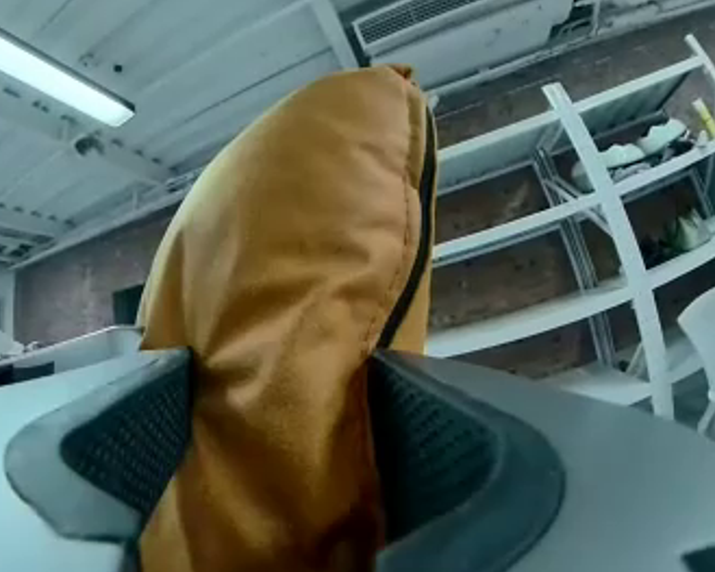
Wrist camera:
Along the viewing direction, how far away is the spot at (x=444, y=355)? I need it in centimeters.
~146.0 cm
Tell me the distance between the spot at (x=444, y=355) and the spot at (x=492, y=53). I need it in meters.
~1.818 m
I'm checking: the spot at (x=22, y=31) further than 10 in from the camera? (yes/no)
yes
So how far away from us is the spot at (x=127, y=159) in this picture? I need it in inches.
~82.9 in
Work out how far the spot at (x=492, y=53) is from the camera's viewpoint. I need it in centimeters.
~174.7 cm
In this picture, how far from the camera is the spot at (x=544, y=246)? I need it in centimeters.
~192.1 cm
